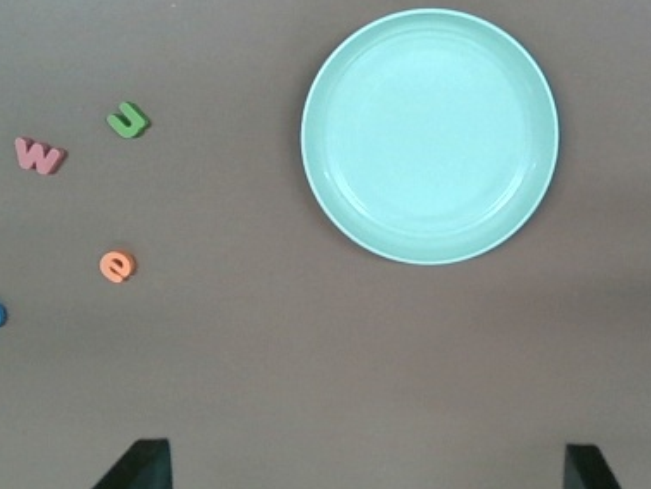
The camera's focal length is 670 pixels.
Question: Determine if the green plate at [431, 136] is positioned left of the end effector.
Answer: No

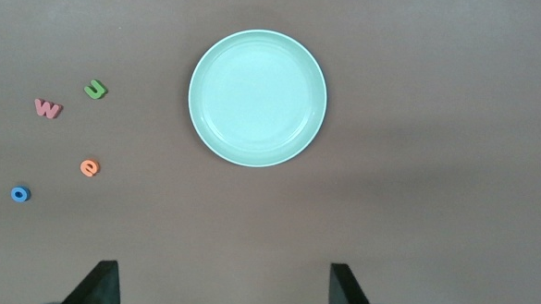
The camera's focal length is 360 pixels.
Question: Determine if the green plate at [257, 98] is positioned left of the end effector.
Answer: No

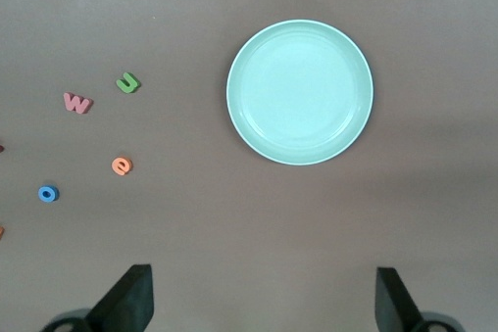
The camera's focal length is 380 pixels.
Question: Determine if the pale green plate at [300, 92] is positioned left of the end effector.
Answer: No

